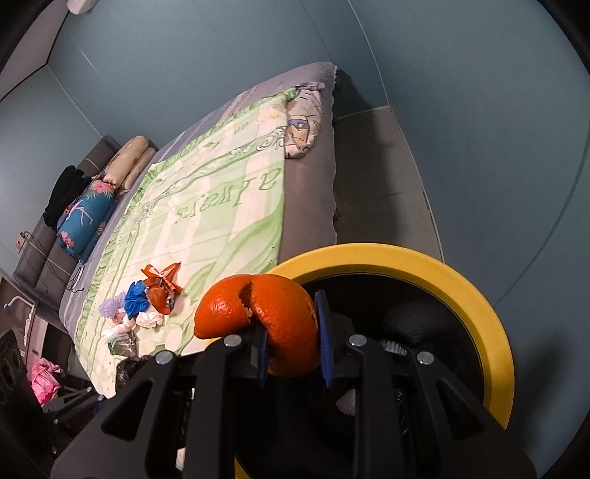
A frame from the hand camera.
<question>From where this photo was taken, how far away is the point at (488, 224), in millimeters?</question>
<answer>About 256 millimeters</answer>
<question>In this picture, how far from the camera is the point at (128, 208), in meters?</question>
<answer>About 1.076 meters</answer>
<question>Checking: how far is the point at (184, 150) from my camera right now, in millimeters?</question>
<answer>About 907 millimeters</answer>
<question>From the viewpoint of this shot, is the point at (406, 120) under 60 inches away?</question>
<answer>Yes</answer>
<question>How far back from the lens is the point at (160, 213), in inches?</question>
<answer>About 26.2 inches</answer>
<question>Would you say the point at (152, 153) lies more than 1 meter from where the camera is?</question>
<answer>Yes</answer>
